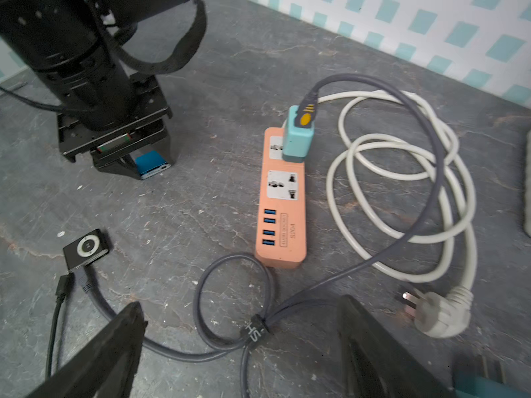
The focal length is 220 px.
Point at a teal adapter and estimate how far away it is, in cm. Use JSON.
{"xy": [297, 137], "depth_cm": 22.9}
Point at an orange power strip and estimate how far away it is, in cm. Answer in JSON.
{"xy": [281, 241], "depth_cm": 22.3}
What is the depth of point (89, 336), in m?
0.215
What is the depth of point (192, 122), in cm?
34.4
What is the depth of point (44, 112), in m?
0.364
